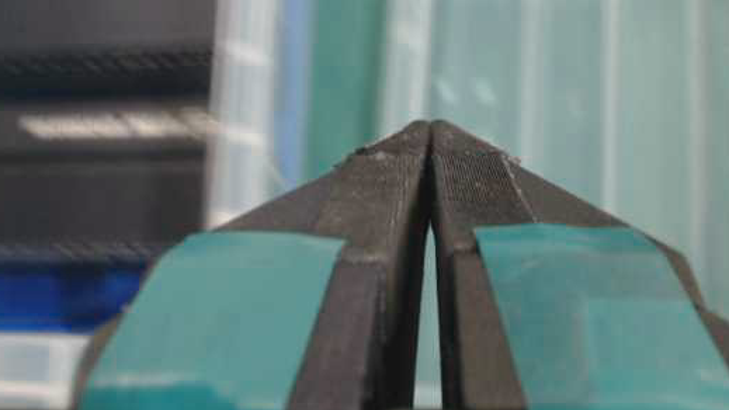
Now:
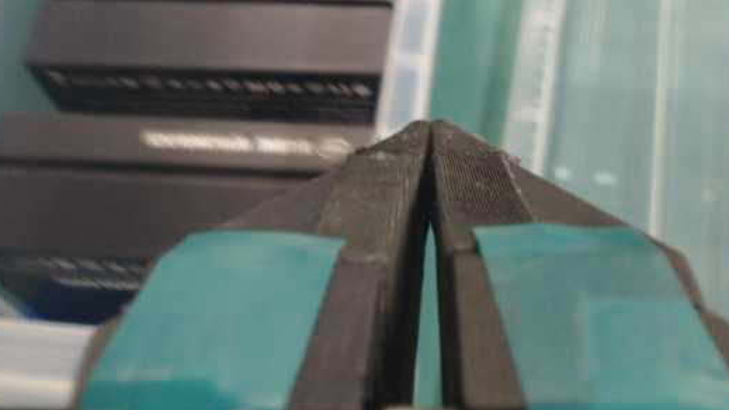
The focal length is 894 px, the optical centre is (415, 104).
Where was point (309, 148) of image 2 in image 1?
[181, 127]
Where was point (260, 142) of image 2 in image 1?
[135, 125]
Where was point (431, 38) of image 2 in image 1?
[265, 30]
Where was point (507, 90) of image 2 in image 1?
[389, 11]
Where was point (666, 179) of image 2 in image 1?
[537, 89]
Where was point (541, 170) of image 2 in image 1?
[421, 89]
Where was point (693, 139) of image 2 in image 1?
[563, 48]
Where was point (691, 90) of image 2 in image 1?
out of view
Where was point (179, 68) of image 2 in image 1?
[49, 53]
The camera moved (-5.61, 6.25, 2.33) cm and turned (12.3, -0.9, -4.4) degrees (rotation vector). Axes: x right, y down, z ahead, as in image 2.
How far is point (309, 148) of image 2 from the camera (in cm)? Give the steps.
Same point in image 1: (181, 127)
Lens distortion: small
Without the rotation = (181, 127) rotated by (-12.3, 0.9, 4.4) degrees = (181, 304)
Disparity in y = 304 - 148 = 156 px
Pixels from centre = 304 - 104 = 200 px
Depth = (focal length · move down - pixels from centre · move ahead) / disparity = (894 · 6.25 - 200 · 2.33) / 156 = (5587.5 - 466) / 156 = 5121.5 / 156 = 32.8 cm
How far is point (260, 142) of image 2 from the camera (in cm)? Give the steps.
Same point in image 1: (135, 125)
Lens distortion: small
Without the rotation = (135, 125) rotated by (-12.3, 0.9, 4.4) degrees = (135, 298)
Disparity in y = 298 - 142 = 156 px
Pixels from centre = 298 - 104 = 194 px
Depth = (focal length · move down - pixels from centre · move ahead) / disparity = (894 · 6.25 - 194 · 2.33) / 156 = (5587.5 - 452.02) / 156 = 5135.48 / 156 = 32.9 cm
